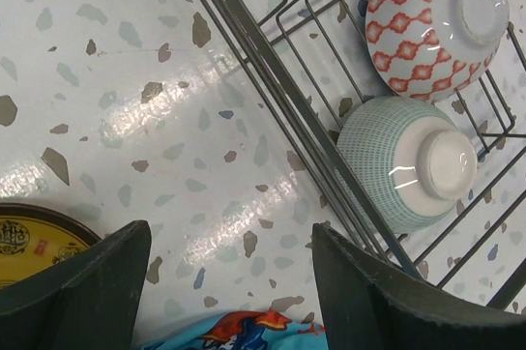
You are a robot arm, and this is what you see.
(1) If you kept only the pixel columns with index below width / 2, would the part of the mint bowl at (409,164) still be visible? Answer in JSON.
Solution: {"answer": "no"}
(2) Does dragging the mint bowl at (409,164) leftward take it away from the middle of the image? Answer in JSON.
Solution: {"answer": "no"}
